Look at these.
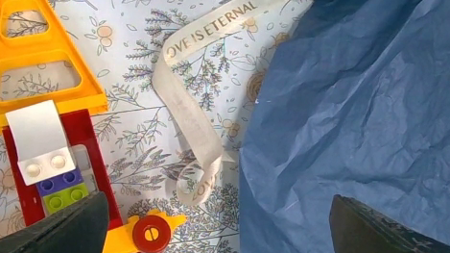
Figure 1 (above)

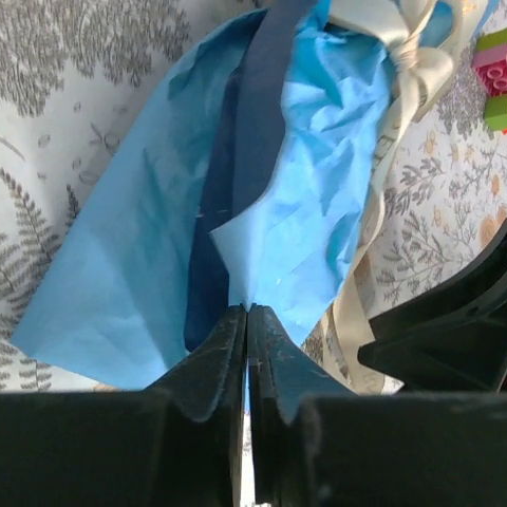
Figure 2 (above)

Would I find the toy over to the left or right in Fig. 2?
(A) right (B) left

(A) right

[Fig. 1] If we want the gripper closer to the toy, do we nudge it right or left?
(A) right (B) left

(B) left

